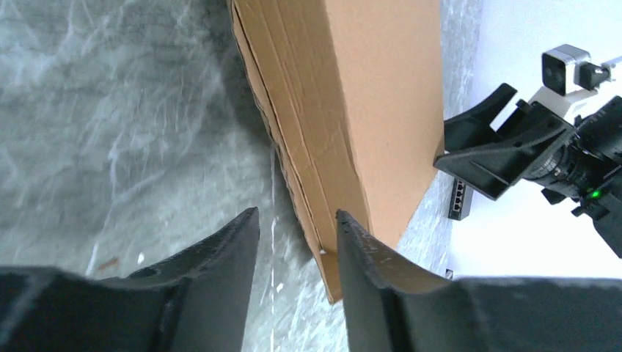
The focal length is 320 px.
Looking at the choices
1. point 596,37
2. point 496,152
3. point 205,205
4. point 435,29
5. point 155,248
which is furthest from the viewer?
point 596,37

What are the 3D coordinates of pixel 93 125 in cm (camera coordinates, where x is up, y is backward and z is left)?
(2.4, -14.3, 9.9)

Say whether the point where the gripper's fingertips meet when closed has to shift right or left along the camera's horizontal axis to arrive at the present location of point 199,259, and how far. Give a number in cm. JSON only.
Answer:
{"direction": "left", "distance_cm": 2.4}

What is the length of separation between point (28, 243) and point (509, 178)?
392 millimetres

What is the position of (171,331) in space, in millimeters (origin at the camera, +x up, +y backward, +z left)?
(-27, -56, 25)

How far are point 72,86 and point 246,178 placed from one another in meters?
0.110

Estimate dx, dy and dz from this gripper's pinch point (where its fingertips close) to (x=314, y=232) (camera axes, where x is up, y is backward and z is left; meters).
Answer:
(-0.027, -0.110, -0.009)

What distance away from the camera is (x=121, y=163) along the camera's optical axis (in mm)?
154

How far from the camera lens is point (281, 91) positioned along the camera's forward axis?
0.625 feet

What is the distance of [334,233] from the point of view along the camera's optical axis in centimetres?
25.6

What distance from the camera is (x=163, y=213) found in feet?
0.576

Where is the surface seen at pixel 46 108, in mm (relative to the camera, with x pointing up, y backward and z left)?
(28, -128, 108)

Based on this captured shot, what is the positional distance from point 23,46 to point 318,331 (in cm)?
32.2

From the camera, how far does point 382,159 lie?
0.239 m

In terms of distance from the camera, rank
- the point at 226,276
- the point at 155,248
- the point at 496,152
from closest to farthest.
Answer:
the point at 226,276 → the point at 155,248 → the point at 496,152

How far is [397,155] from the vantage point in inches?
10.28

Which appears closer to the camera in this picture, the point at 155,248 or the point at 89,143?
the point at 89,143

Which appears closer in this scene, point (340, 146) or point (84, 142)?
point (84, 142)

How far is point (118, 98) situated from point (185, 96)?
0.115 ft

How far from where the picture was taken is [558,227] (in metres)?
0.661

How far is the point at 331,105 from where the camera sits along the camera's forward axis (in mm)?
185

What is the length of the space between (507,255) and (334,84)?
0.750 metres

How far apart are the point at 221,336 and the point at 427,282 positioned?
55mm

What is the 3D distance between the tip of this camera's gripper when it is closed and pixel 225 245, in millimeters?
56

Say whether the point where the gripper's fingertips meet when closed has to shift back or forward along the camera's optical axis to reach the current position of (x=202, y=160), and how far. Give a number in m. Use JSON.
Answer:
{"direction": "forward", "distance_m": 0.041}

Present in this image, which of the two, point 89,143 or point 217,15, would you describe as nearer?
point 89,143

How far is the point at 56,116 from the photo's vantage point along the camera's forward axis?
5.17 inches
